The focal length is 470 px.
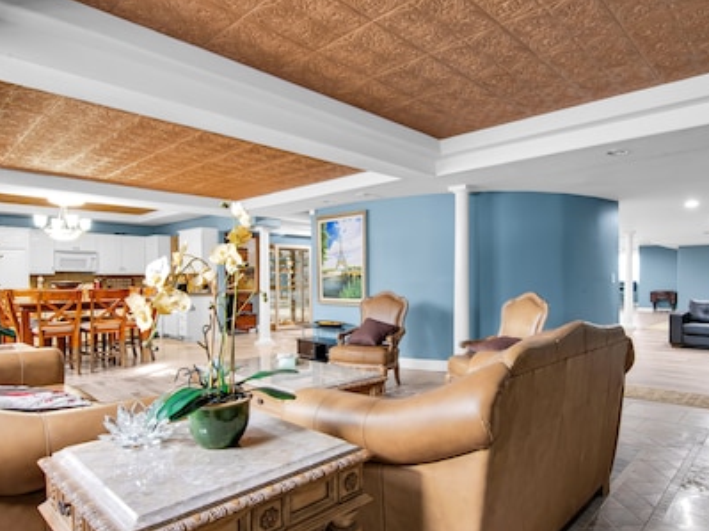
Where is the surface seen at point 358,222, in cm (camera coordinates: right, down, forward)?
(10, -63, 724)

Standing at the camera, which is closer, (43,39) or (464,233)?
(43,39)

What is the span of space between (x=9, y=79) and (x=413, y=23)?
7.68ft

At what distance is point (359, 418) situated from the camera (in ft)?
5.32

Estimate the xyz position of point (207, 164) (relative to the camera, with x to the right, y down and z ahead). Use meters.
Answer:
(-1.63, -1.13, 5.56)

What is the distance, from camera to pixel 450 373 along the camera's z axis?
4.42 meters

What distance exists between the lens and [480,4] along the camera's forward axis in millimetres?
2495

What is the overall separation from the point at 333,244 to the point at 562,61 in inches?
196

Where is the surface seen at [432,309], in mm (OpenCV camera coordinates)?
(1108, 623, 6363)

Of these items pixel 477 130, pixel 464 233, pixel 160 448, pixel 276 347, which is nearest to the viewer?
pixel 160 448

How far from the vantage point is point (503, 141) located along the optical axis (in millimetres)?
4380

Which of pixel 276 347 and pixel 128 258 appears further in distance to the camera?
pixel 128 258

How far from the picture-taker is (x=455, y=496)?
143 centimetres

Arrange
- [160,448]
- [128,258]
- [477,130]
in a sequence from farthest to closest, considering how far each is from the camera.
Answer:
[128,258], [477,130], [160,448]

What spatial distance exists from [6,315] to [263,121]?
182 inches

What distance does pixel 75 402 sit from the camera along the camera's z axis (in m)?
2.54

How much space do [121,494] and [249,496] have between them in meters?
0.27

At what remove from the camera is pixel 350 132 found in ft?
13.7

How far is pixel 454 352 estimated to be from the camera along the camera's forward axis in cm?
613

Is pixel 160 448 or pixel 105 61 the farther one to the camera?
pixel 105 61

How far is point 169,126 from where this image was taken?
169 inches

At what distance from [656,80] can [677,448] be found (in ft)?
8.73

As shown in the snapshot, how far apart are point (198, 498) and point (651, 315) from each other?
16071 mm
